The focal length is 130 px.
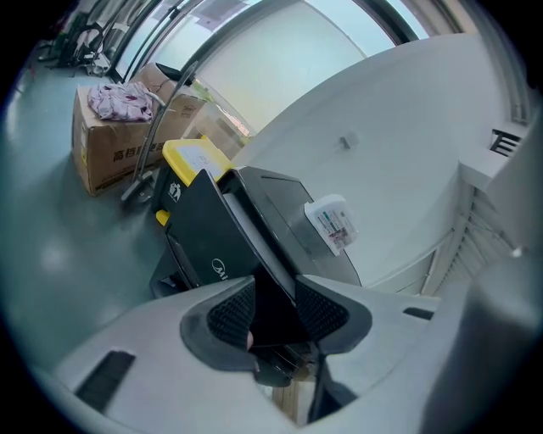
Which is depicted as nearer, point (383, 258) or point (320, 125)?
point (320, 125)

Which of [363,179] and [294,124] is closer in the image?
[294,124]

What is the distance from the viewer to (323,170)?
0.748 m

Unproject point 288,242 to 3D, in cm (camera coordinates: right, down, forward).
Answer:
(1.8, 3.4, 15.3)

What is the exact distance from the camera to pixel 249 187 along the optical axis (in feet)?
0.499

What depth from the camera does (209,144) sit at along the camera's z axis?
2.247ft

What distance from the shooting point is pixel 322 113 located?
589 millimetres

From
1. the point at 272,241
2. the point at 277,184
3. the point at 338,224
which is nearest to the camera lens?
the point at 272,241

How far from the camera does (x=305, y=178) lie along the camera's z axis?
0.781 m

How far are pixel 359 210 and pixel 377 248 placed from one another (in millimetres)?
571

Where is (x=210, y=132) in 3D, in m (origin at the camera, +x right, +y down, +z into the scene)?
(-0.660, -0.869, 1.141)

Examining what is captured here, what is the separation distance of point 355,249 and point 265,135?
46.10 inches

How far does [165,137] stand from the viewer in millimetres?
660

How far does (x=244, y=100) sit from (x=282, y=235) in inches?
48.04

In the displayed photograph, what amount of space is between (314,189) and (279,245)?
29.46 inches

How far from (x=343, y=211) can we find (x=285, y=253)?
0.208 metres

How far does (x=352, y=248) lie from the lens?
1.019 metres

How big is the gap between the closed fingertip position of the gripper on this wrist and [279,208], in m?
0.100

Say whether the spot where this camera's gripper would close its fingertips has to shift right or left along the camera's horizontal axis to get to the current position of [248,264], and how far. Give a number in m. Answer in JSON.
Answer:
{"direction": "left", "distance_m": 0.032}

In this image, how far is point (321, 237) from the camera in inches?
11.94

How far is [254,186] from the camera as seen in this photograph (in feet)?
0.530

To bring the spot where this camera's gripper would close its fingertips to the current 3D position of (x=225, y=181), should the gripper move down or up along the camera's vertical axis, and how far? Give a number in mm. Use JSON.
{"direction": "up", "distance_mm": 95}

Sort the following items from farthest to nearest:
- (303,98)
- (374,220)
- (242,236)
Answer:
(374,220)
(303,98)
(242,236)

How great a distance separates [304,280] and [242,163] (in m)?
0.788

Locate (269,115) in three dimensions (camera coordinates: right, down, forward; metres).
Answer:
(-0.030, -0.803, 0.885)

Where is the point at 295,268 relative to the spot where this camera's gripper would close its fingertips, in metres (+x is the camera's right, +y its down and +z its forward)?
(0.018, 0.010, 0.031)
